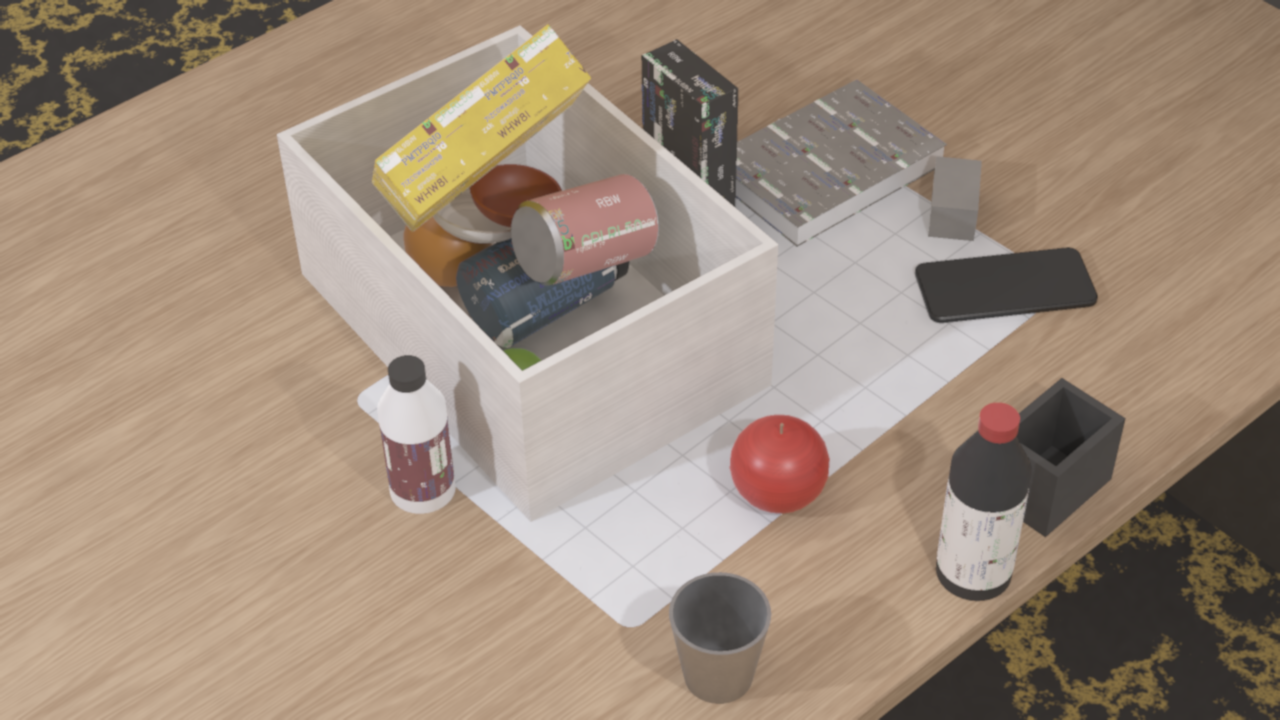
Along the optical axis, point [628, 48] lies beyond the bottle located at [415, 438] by fifty-one centimetres.
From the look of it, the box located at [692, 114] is one hundred eighty-four centimetres from the camera.
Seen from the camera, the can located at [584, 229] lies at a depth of one hundred seventy-one centimetres.
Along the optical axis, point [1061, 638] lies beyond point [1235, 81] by forty-seven centimetres.
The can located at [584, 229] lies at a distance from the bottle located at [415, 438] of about twenty-three centimetres.
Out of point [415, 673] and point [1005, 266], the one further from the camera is point [1005, 266].
